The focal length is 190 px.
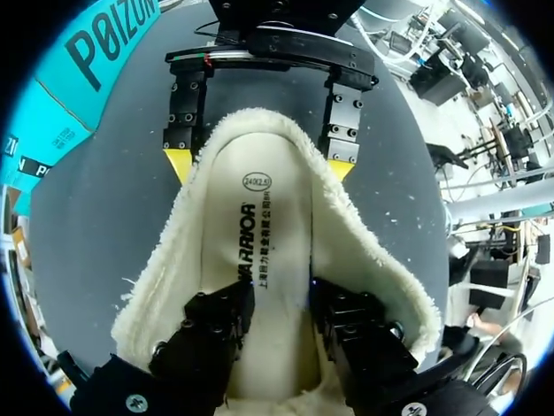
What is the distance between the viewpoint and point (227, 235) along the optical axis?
11.4cm

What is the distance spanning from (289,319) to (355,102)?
0.144m

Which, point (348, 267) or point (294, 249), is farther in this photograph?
point (294, 249)

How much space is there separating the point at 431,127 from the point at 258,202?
2.023 metres

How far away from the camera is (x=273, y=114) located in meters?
0.100

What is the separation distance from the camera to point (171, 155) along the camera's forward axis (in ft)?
0.320

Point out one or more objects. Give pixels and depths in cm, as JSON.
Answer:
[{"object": "insole", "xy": [256, 235], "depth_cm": 11.0}]

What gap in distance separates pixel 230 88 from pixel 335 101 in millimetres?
112

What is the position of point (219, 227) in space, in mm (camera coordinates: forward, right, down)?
(113, -36, 12)

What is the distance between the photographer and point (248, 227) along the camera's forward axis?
109mm

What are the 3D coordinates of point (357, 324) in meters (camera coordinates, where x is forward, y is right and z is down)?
(0.062, 0.033, 0.049)

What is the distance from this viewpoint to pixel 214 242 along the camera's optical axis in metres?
0.113

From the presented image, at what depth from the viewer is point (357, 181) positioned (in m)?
0.151

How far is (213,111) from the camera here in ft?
0.477

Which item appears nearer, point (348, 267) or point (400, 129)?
point (348, 267)

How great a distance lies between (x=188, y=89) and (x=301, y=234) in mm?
113

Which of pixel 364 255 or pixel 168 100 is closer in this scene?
pixel 364 255

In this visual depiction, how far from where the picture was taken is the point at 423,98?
1277 millimetres
